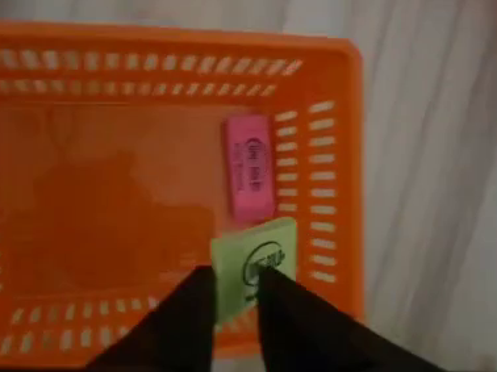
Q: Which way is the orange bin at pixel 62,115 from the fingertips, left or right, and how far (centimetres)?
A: 7.0 left
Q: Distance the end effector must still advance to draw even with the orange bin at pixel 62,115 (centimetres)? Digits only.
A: 8.7
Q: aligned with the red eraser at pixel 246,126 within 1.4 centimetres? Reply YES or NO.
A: NO
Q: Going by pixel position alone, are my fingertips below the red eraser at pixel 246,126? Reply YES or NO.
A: YES
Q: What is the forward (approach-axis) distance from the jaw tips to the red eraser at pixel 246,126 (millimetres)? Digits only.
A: 101
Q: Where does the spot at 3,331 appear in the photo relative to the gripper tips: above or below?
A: below
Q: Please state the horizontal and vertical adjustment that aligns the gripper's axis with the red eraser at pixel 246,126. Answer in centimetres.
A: 0.9 right and 2.7 up
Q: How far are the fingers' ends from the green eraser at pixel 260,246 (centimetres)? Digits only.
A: 1.3
